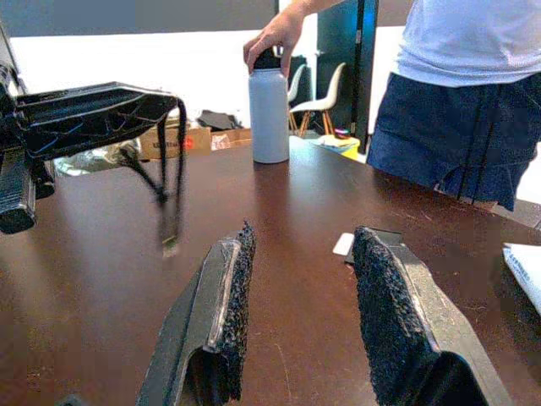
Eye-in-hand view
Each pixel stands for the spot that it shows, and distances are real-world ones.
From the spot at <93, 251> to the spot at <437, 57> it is 66.5 cm.
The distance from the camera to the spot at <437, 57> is 63.9 cm.
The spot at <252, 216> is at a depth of 51.7 cm.
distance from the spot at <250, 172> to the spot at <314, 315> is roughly 41.8 cm
